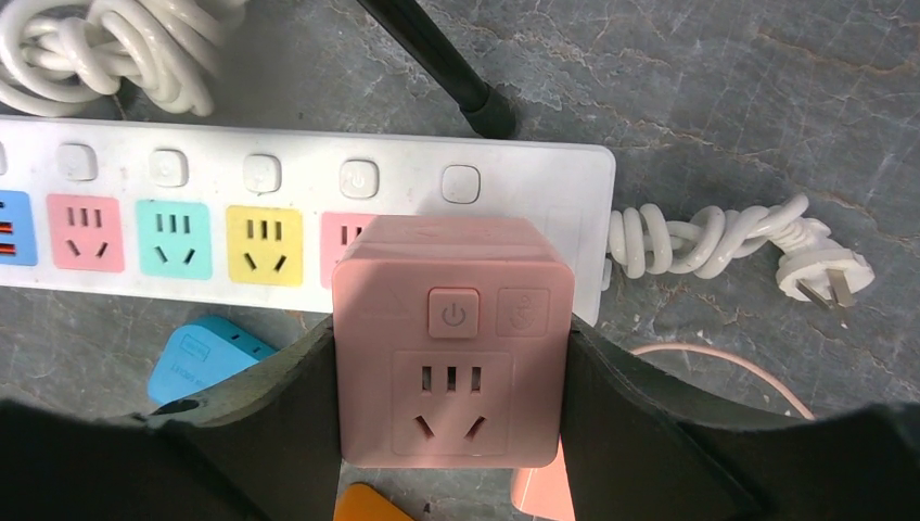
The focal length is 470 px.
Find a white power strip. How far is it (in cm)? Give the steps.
Position in the image: (311, 174)
Edge pixels: (299, 309), (308, 133)
Size in pixels = √((308 - 299)² + (309 - 133)²) = 176 px
Actual size ≈ 7.6 cm
Depth = focal length × actual size / size in pixels = 470 × 7.6 / 176 = 20.3 cm
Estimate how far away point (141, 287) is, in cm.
21.0
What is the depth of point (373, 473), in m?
0.25
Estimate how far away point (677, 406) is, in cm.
7.2
